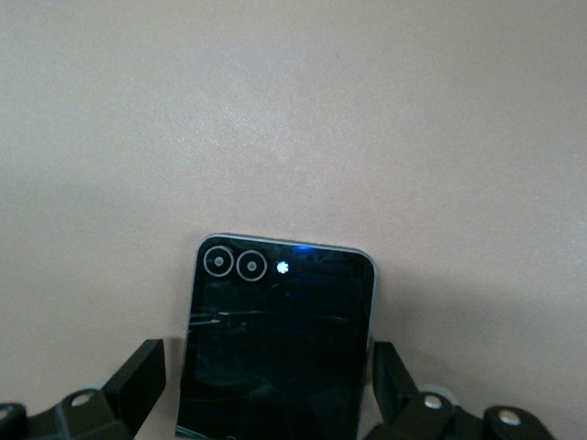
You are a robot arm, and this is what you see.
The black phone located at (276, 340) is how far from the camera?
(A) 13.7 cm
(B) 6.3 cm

A

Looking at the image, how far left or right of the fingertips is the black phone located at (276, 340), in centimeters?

Right by 0.3 cm

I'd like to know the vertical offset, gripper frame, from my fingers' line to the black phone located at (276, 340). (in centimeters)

Up by 1.7 cm

